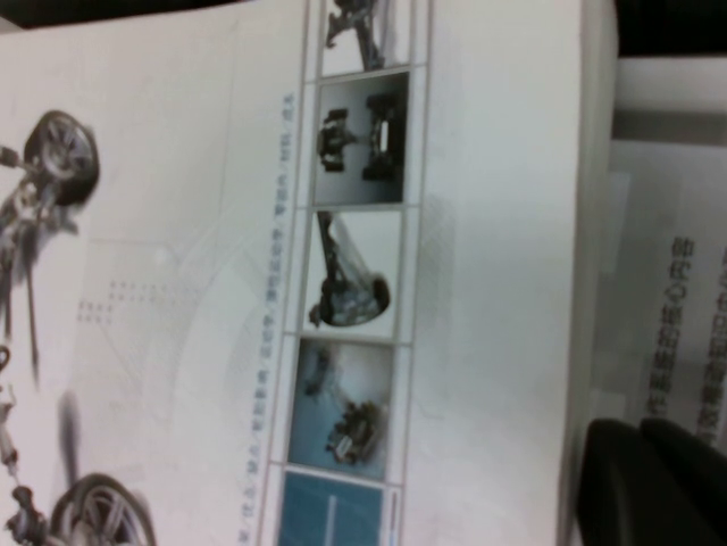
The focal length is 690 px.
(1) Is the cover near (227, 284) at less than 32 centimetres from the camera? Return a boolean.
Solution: true
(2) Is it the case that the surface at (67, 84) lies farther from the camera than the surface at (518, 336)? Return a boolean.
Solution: true
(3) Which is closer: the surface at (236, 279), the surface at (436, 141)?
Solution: the surface at (436, 141)
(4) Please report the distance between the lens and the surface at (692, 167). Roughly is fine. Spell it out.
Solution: twelve centimetres
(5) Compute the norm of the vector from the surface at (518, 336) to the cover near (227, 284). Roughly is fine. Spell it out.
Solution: six centimetres
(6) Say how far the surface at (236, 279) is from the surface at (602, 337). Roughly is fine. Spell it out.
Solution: seven centimetres
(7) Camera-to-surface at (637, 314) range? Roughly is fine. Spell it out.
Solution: twelve centimetres
